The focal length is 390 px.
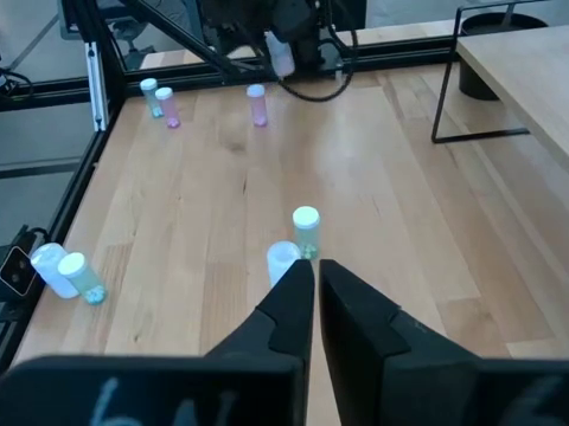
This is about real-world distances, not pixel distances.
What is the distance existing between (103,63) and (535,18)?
0.75m

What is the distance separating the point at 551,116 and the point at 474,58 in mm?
124

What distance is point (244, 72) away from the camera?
73.4cm

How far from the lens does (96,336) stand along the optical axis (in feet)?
1.27

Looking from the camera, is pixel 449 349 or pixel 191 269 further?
pixel 191 269

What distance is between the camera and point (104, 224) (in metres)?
0.50

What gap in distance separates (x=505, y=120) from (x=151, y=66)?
0.69 m

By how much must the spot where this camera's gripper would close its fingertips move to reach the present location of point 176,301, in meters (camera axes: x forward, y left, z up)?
(0.300, 0.126, -0.077)

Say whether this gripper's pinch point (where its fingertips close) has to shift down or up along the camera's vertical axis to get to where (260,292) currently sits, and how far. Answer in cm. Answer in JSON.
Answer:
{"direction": "down", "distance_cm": 6.7}

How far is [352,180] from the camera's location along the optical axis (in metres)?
0.52

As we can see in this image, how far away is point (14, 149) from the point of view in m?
2.16

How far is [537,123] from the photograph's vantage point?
0.33 meters

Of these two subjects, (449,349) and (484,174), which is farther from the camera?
(484,174)

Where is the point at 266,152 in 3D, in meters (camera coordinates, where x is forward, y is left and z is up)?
(0.578, 0.028, 0.092)

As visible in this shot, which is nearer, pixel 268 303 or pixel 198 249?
pixel 268 303

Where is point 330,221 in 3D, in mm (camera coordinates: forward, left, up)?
(470, -55, -11)

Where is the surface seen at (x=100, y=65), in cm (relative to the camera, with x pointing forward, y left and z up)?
(70.8, 34.7, 27.7)

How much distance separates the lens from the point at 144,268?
1.460ft

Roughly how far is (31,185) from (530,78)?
84.41 inches

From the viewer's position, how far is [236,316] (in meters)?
0.39

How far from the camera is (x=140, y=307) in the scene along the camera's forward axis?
408 millimetres

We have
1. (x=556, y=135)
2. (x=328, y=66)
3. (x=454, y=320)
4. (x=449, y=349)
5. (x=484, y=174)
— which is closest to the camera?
(x=449, y=349)

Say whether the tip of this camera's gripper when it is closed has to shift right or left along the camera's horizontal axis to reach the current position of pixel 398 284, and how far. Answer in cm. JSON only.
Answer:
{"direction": "right", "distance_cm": 11.0}

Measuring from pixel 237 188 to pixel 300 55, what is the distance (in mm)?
322

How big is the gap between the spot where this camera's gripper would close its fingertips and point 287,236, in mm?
350

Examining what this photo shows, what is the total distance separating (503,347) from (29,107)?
948 mm

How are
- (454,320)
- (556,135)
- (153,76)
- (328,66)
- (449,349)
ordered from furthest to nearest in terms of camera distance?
(153,76), (328,66), (454,320), (556,135), (449,349)
